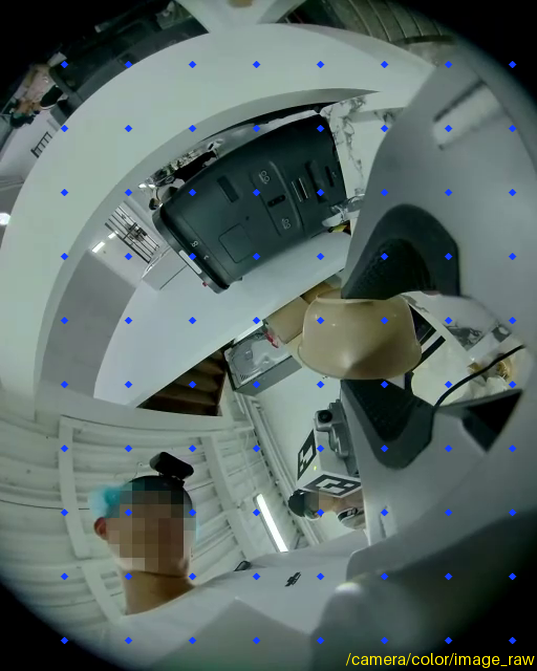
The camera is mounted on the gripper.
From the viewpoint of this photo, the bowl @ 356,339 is 105 mm away.
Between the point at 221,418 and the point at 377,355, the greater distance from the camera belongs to the point at 221,418.
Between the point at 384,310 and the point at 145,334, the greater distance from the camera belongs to the point at 145,334.
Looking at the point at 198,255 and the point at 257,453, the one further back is the point at 257,453.
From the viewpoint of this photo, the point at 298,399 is 3222 mm away.
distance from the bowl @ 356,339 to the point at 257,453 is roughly 3580 mm
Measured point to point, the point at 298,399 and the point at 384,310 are 3478 mm apart.
